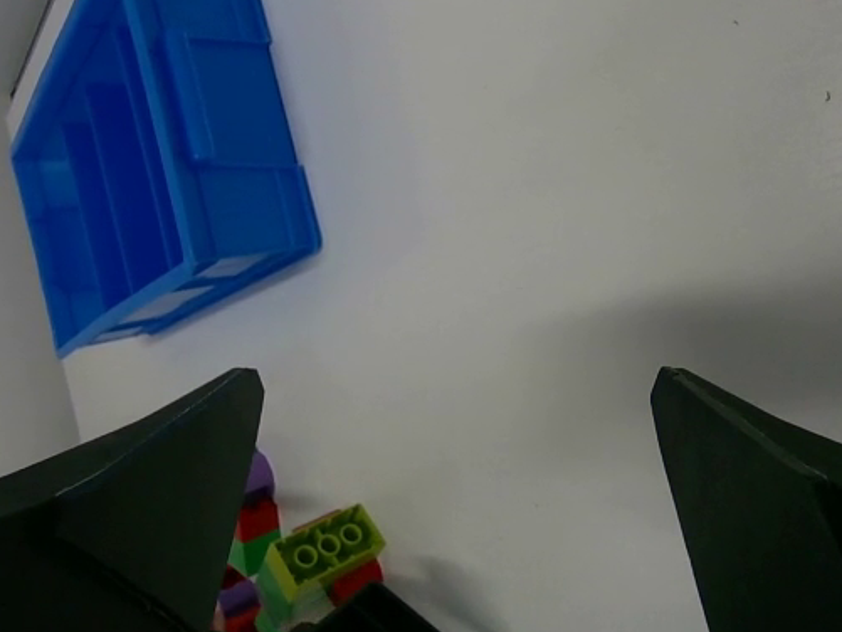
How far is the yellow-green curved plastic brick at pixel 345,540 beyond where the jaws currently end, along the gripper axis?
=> The yellow-green curved plastic brick at pixel 345,540 is 6.6 cm ahead.
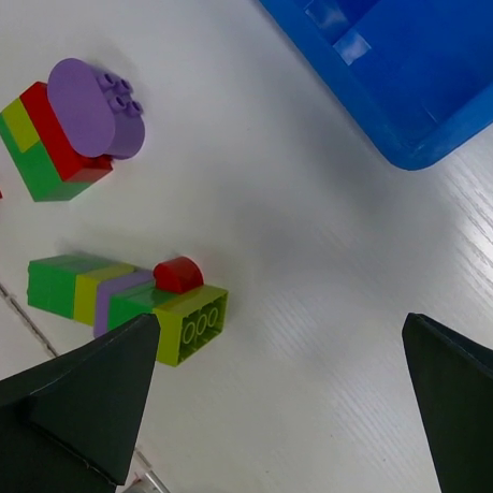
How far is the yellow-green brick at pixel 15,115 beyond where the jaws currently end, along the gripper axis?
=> The yellow-green brick at pixel 15,115 is 17.6 cm ahead.
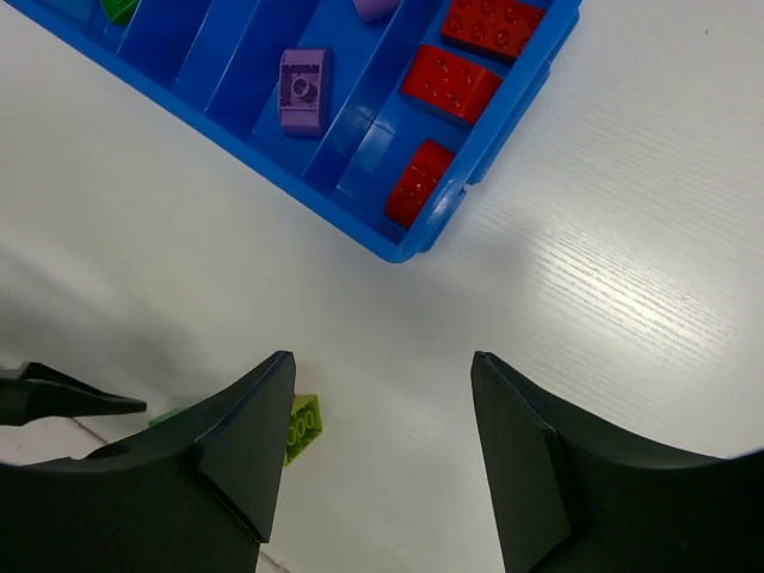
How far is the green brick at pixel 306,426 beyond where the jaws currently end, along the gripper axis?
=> The green brick at pixel 306,426 is 7.5 cm ahead.
